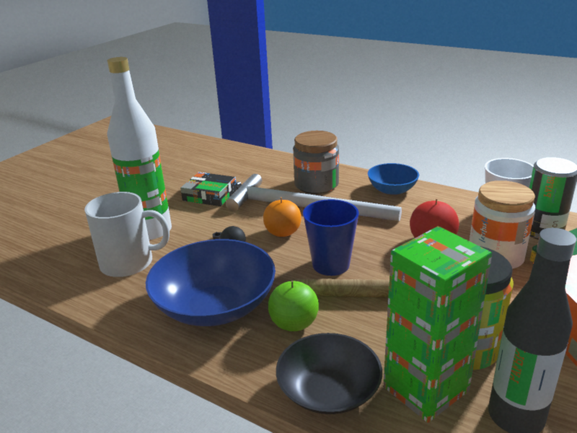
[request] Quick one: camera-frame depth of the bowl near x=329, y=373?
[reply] 67.9 centimeters.
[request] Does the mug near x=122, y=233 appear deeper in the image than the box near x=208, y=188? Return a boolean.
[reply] False
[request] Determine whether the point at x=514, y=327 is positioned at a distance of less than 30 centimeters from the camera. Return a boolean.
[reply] False
